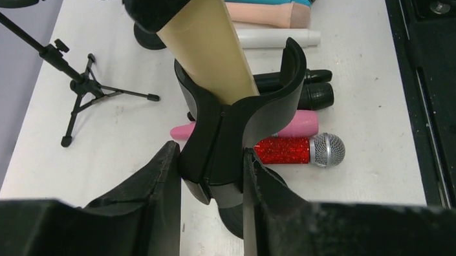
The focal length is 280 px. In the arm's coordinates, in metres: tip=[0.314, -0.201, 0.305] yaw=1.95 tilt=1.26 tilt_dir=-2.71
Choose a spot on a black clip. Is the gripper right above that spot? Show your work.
Black clip: at (233, 126)
Where the gripper would land: (215, 151)
Offset right in the picture ≈ 0.012 m
Offset up in the picture ≈ 0.007 m
Picture right, in the arm's axes = (cos(yaw), sin(yaw)) = (cos(1.95), sin(1.95)) = (-0.370, 0.929)
Picture up, in the arm's axes = (-sin(yaw), cos(yaw)) = (-0.929, -0.370)
Move = offset right × picture right + offset up × picture up = 0.012 × (-0.370, 0.929) + 0.007 × (-0.929, -0.370) = (-0.011, 0.009) m
Target = tip + move = (0.314, -0.201) + (-0.011, 0.009) = (0.303, -0.192) m
Length of the move = √((-0.011)² + 0.009²) = 0.014 m
Lined up (within 0.02 m)? 0.014 < 0.02, so yes
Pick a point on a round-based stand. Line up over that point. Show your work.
Round-based stand: at (231, 214)
Where the gripper would land: (215, 151)
Offset right in the picture ≈ -0.034 m, after correcting for the viewing angle (in raw pixels, the point is right of the landing spot)
Offset up in the picture ≈ -0.019 m
Picture right, in the arm's axes = (cos(yaw), sin(yaw)) = (cos(1.95), sin(1.95)) = (-0.370, 0.929)
Picture up, in the arm's axes = (-sin(yaw), cos(yaw)) = (-0.929, -0.370)
Move = offset right × picture right + offset up × picture up = -0.034 × (-0.370, 0.929) + (-0.019) × (-0.929, -0.370) = (0.030, -0.025) m
Target = tip + move = (0.314, -0.201) + (0.030, -0.025) = (0.344, -0.226) m
Length of the move = √(0.030² + (-0.025)²) = 0.039 m
Already lined up (within 0.02 m)? 0.039 ≥ 0.02, so no
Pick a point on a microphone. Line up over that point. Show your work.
Microphone: at (318, 150)
Where the gripper would land: (215, 151)
Offset right in the picture ≈ 0.094 m
Offset up in the picture ≈ 0.065 m
Picture right, in the arm's axes = (cos(yaw), sin(yaw)) = (cos(1.95), sin(1.95)) = (-0.370, 0.929)
Picture up, in the arm's axes = (-sin(yaw), cos(yaw)) = (-0.929, -0.370)
Move = offset right × picture right + offset up × picture up = 0.094 × (-0.370, 0.929) + 0.065 × (-0.929, -0.370) = (-0.095, 0.063) m
Target = tip + move = (0.314, -0.201) + (-0.095, 0.063) = (0.219, -0.138) m
Length of the move = √((-0.095)² + 0.063²) = 0.114 m
Already lined up (within 0.02 m)? 0.114 ≥ 0.02, so no
